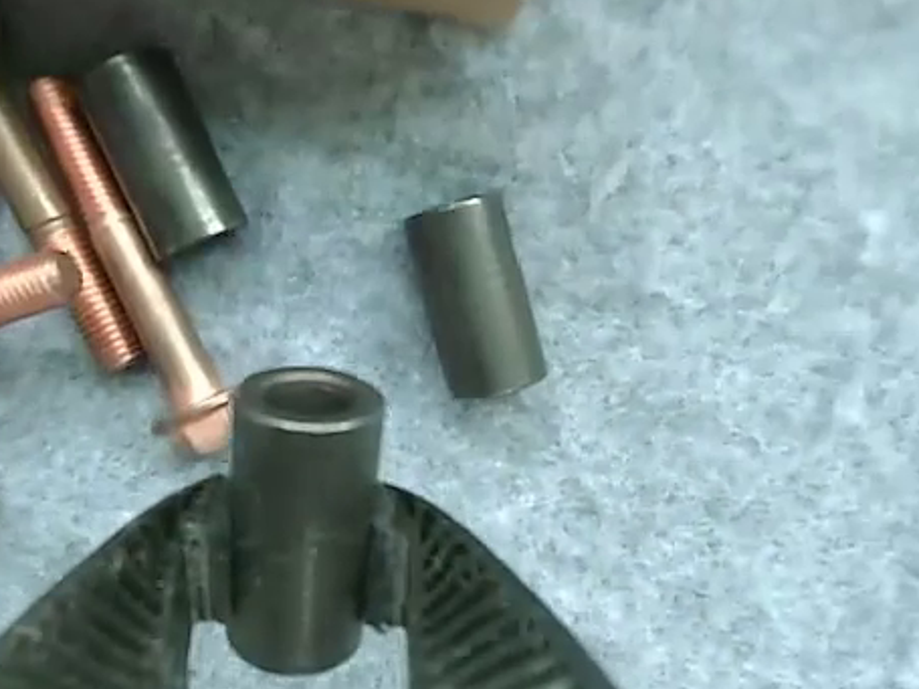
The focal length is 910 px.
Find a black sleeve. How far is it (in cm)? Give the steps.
Location: (308, 508)
Edges: (294, 674), (310, 367)
Size in pixels = √((310 - 294)² + (674 - 367)²) = 307 px
Actual size ≈ 3.8 cm
Distance = focal length × actual size / size in pixels = 910 × 3.8 / 307 = 11.3 cm
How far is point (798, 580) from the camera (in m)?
0.171
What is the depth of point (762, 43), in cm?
16.0
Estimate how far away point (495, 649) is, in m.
0.093
